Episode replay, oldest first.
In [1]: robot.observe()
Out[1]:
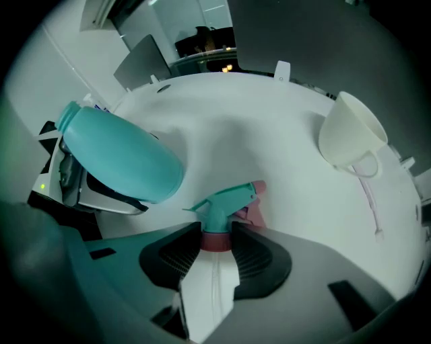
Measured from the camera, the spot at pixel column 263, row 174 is 12.0 centimetres away.
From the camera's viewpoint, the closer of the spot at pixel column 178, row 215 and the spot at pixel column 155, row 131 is the spot at pixel column 178, row 215.
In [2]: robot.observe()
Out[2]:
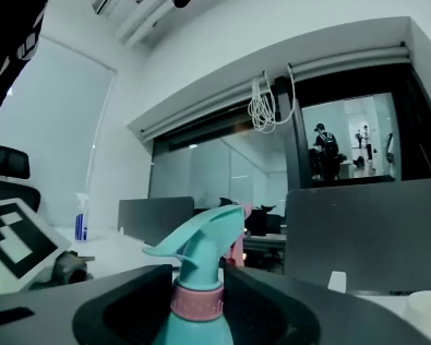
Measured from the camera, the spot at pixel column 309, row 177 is 79.9 centimetres away.
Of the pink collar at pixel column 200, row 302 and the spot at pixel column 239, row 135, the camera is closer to the pink collar at pixel column 200, row 302.
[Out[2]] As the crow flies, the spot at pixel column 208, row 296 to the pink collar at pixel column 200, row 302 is 0.6 centimetres.
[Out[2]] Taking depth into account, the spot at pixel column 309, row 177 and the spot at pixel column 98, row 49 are 214.7 centimetres apart.
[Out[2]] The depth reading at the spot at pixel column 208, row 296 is 8.1 centimetres.
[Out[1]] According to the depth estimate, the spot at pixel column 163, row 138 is 18.7 centimetres from the camera.
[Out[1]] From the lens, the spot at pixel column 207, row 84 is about 25.0 centimetres away.
